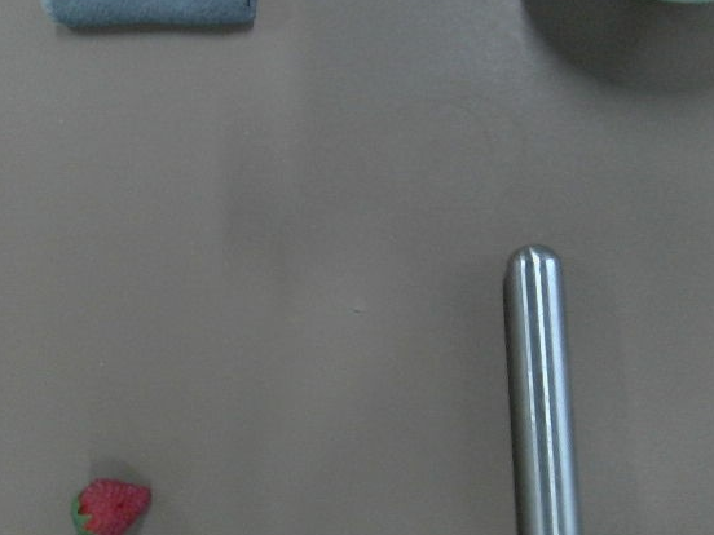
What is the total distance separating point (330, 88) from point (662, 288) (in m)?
0.187

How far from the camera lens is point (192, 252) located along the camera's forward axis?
0.321 m

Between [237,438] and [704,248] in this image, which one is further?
[237,438]

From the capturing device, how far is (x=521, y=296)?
0.268 m

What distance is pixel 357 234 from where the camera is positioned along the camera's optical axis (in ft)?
0.994

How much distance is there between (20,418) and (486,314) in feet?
0.873

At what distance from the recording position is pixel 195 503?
0.317m

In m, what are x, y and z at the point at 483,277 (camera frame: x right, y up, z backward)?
(0.061, -0.005, -0.290)

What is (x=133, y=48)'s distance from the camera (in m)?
0.332

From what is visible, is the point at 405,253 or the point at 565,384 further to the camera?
the point at 405,253

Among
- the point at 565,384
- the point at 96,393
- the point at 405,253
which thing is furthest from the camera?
the point at 96,393

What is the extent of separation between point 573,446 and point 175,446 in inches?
7.88

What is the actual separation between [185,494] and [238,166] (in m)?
0.176

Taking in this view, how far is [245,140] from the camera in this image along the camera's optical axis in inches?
12.47

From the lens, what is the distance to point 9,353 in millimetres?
341

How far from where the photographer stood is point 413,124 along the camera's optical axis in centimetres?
29.9

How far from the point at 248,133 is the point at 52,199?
0.405ft

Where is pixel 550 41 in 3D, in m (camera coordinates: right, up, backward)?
(0.093, 0.109, -0.287)

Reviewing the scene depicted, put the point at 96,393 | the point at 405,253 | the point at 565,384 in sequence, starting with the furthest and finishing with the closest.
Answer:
the point at 96,393, the point at 405,253, the point at 565,384

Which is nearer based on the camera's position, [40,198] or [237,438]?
[237,438]

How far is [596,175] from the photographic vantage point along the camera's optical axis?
28.1 centimetres

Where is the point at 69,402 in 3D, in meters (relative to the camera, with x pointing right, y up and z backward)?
(-0.160, -0.075, -0.333)
